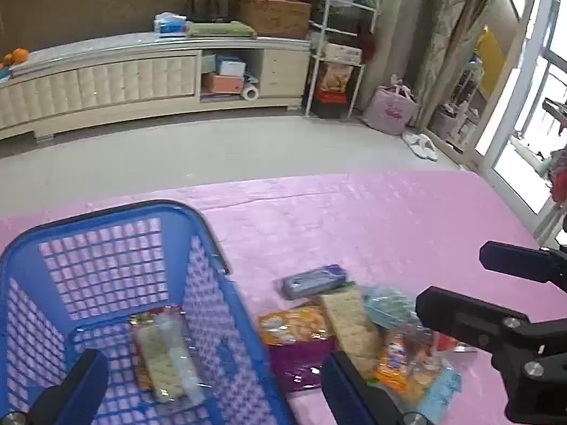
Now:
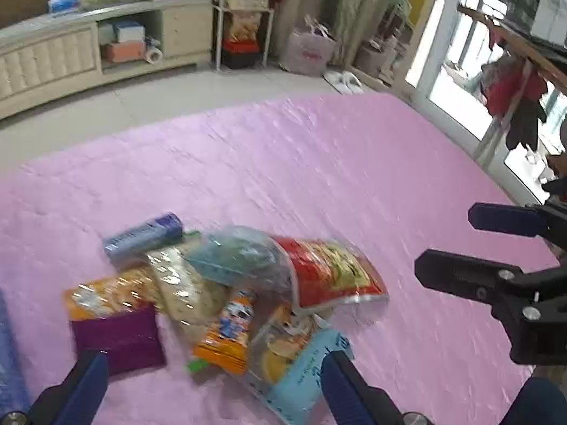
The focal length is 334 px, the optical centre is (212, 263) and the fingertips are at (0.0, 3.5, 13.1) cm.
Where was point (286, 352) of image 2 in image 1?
[425, 382]
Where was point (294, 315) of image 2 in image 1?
[431, 356]
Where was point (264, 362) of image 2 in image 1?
[409, 388]
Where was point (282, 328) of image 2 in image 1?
[423, 365]
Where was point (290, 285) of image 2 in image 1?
[431, 334]
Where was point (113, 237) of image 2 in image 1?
[294, 277]
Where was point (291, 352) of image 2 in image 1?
[427, 382]
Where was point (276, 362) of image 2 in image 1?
[418, 389]
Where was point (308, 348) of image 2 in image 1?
[438, 381]
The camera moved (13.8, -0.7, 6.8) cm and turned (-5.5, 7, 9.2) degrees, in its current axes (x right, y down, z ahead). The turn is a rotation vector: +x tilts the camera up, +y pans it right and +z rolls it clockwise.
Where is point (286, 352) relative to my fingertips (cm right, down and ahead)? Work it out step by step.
In image 1: (425, 382)
Lens distortion: too large to triangulate
Depth by eye ≈ 23.8 cm
Right of the camera ≈ 5.5 cm
Down from the camera ≈ 6.6 cm
From the fingertips = (right, down, depth) − fingertips = (5.5, 6.6, 23.8) − (0.0, 3.5, 13.1) = (5.5, 3.1, 10.7) cm
Between the fingers? no
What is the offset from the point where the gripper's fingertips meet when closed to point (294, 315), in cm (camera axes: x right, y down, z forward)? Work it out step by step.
In image 1: (431, 356)
Lens distortion: too large to triangulate
Depth by eye ≈ 25.1 cm
Right of the camera ≈ 6.3 cm
Down from the camera ≈ 4.0 cm
From the fingertips = (right, down, depth) − fingertips = (6.3, 4.0, 25.1) − (0.0, 3.5, 13.1) = (6.3, 0.5, 12.0) cm
Between the fingers? no
